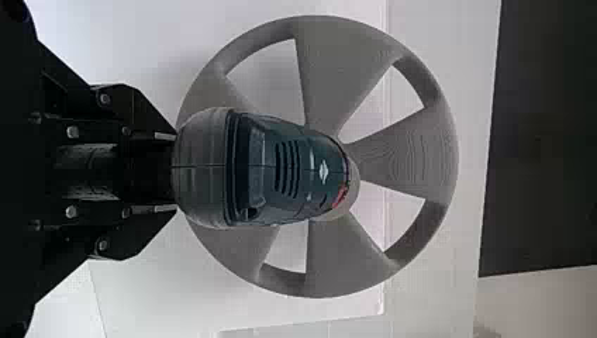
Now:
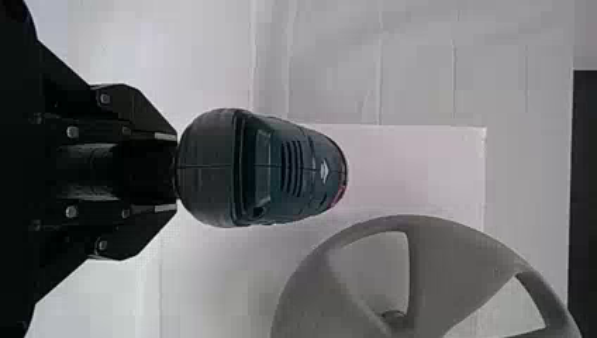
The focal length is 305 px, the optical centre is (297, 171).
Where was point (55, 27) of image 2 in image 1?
out of view
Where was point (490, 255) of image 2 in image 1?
[373, 43]
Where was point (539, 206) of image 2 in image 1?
[468, 86]
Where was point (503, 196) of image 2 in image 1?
[436, 79]
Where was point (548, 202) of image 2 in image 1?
[476, 81]
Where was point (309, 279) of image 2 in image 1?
[202, 94]
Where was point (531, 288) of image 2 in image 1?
[412, 76]
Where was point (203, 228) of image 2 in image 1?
[95, 73]
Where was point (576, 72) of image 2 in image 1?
out of view
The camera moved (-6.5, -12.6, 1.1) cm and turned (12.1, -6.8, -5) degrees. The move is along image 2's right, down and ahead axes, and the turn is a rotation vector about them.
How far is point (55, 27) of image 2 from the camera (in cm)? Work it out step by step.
In image 1: out of view, so can't triangulate
Depth by eye ~ 22.7 cm
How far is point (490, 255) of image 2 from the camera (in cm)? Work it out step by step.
In image 1: (373, 43)
Lens distortion: small
With the camera's turn undone = (373, 43) rotated by (-12.1, 6.8, 5) degrees = (415, 119)
Shift in y = 119 - 255 = -136 px
Pixels from centre = 119 - 171 = -52 px
Depth = (focal length * move down - pixels from centre * move ahead) / shift = (305 * (-12.6) - (-52) * 1.1) / (-136) = (-3843 - (-57.2)) / (-136) = -3785.8 / (-136) = 27.8 cm
